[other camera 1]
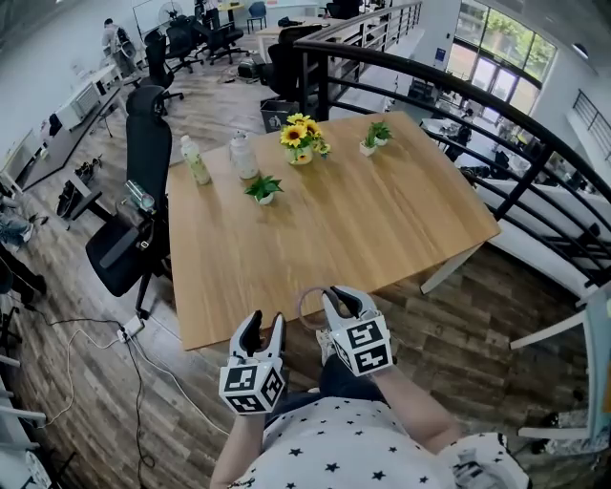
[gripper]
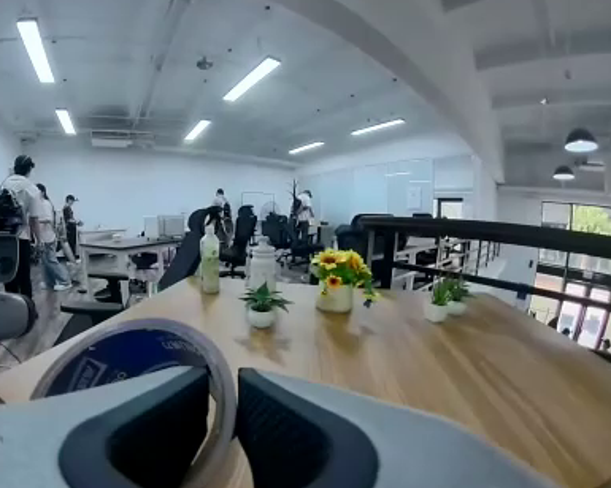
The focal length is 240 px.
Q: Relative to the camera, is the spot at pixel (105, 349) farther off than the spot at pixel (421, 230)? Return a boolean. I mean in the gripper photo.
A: false
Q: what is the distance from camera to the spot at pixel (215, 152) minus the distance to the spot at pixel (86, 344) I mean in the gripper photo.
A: approx. 5.21 m
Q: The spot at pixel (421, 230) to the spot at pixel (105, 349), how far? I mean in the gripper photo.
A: approx. 1.27 m
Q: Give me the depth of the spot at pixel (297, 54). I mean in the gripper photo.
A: approx. 3.27 m
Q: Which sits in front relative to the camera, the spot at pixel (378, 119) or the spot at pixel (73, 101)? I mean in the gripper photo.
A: the spot at pixel (73, 101)
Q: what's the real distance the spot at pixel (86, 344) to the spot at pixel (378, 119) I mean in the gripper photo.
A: approx. 6.03 m
